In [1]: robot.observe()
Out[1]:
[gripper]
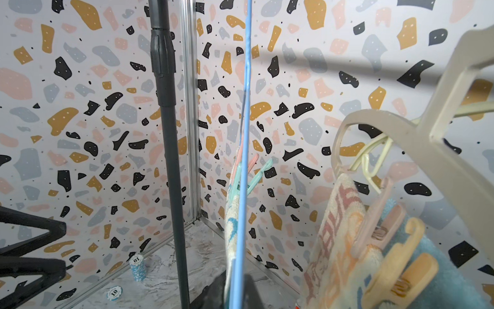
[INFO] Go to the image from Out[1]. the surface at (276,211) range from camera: 26 inches.
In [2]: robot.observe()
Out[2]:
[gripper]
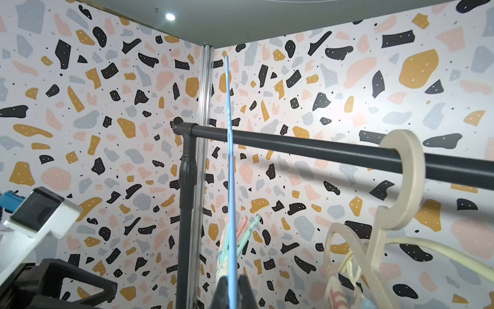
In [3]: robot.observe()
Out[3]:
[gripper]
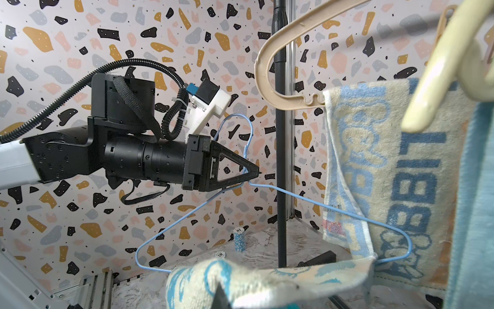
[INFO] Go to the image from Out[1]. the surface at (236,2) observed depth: 21 inches.
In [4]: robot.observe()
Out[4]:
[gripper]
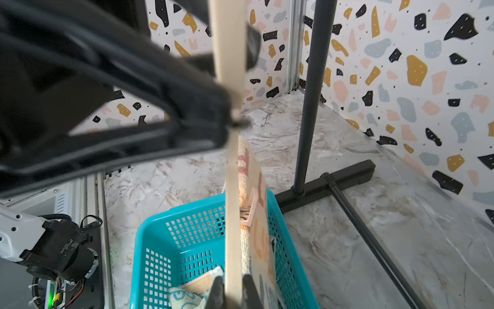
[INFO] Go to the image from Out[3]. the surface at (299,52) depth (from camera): 32 inches.
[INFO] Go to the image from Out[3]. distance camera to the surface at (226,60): 30 inches.
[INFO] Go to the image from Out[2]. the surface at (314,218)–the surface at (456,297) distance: 11 inches.
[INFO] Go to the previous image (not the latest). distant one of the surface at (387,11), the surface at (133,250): The surface at (133,250).
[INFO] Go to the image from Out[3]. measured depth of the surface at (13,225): 21 inches.
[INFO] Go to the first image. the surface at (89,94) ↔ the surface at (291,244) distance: 27 inches.
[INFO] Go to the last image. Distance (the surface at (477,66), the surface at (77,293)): 33 inches.
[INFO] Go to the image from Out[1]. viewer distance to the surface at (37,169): 19 inches.
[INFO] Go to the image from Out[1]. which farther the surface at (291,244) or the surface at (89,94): The surface at (291,244).
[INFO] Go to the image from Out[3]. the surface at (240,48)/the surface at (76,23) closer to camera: The surface at (76,23).
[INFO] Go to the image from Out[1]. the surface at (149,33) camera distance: 23 inches.
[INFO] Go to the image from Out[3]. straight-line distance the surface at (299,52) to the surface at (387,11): 12 inches.
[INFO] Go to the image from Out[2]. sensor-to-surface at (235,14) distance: 20 inches.
